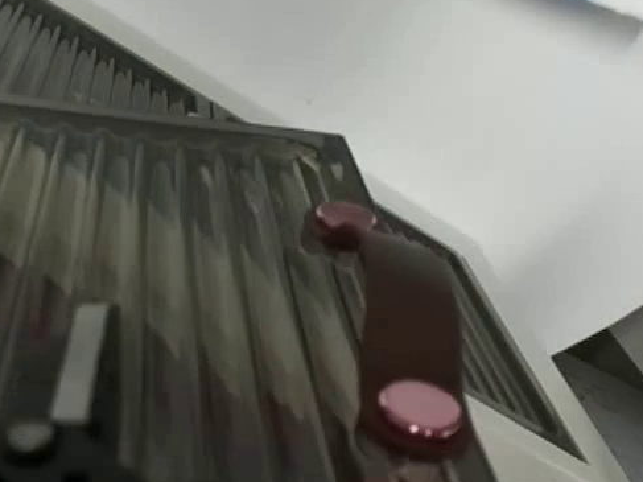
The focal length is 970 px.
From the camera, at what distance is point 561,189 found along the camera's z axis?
0.691 m

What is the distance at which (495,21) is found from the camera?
631 millimetres

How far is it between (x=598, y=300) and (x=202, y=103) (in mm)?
336

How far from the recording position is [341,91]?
64.0 centimetres

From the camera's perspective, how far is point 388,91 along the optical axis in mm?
644

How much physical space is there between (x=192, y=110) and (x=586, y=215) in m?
0.300

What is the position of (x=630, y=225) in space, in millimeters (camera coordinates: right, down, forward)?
(212, -11, 708)

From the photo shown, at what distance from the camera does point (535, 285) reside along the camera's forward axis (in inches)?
28.45

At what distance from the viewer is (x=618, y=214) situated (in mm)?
704

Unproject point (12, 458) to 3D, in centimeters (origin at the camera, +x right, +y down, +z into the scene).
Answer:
(-3.6, 2.5, 10.9)

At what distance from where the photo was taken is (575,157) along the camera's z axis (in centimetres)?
68.1

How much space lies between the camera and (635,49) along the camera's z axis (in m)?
0.651

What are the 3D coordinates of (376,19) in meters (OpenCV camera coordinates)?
(0.034, -0.140, 0.621)

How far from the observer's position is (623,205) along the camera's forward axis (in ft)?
2.301
